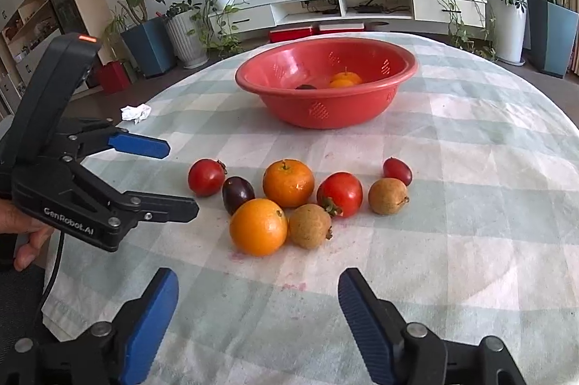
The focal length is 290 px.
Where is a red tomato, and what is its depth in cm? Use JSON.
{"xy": [340, 192], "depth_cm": 18.1}
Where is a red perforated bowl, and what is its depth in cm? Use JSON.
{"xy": [272, 73], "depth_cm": 33.9}
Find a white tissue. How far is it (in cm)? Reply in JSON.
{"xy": [130, 113], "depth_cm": 40.4}
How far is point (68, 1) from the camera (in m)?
2.11
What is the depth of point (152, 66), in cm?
235.5
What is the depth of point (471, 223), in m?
0.16
